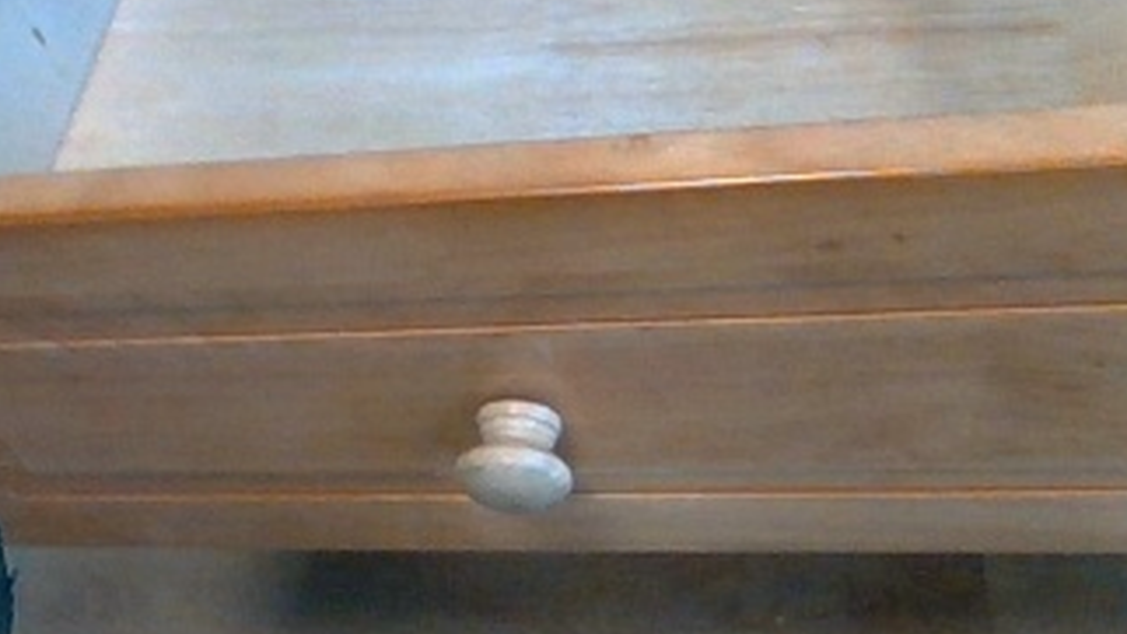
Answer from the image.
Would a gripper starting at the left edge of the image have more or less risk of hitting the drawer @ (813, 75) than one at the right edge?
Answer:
less
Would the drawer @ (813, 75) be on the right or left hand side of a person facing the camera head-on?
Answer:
left
